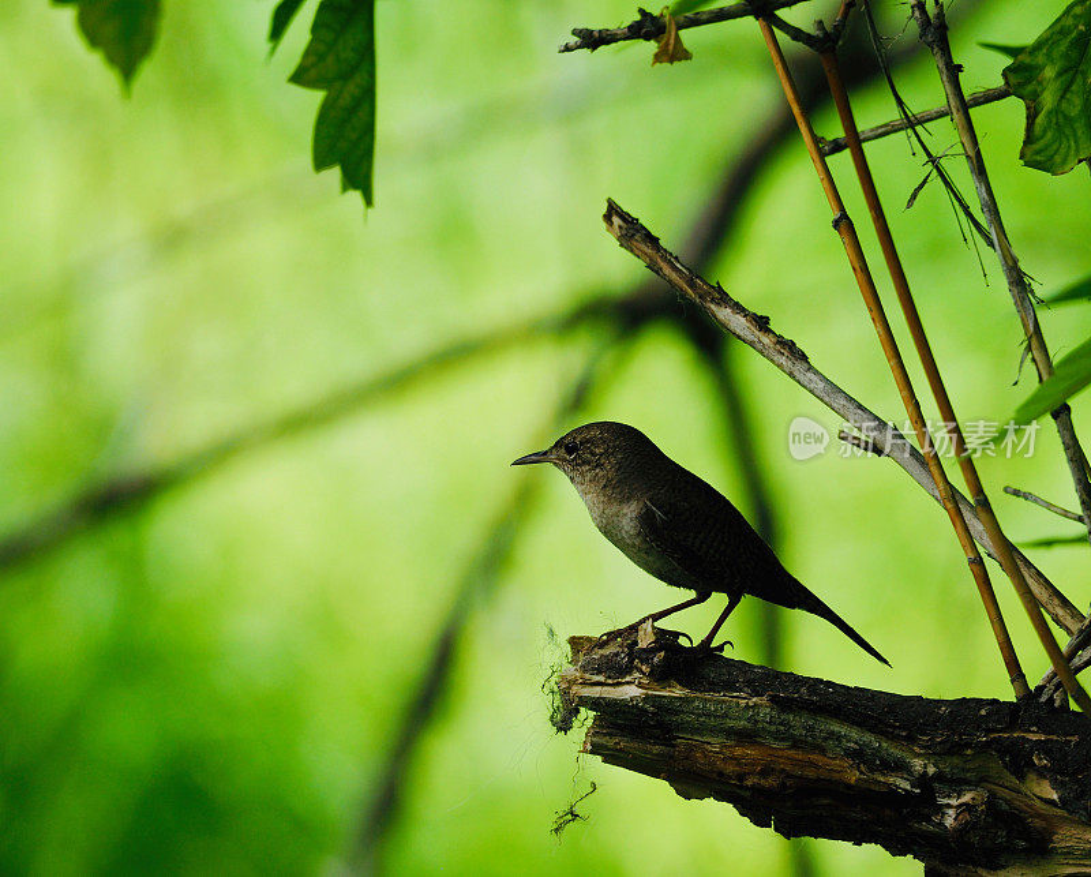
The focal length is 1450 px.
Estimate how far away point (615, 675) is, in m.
0.398
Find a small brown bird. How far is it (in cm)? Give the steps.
Pixel: (675, 524)
Opposite edges: (558, 439), (888, 666)
Size in the image = √((888 - 558)² + (666 - 439)²) = 401 px
True size ≈ 12.1 cm
Distance = focal length · true size / size in the image = 1450 · 12.1 / 401 = 43.8 cm
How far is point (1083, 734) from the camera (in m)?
0.347
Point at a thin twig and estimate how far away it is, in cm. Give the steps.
Pixel: (895, 351)
Opposite edges: (764, 23), (1026, 694)
Size in the image = √((1026 - 764)² + (694 - 23)²) = 720 px
True size ≈ 17.1 cm
Distance = focal length · true size / size in the image = 1450 · 17.1 / 720 = 34.4 cm
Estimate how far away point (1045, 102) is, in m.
0.333
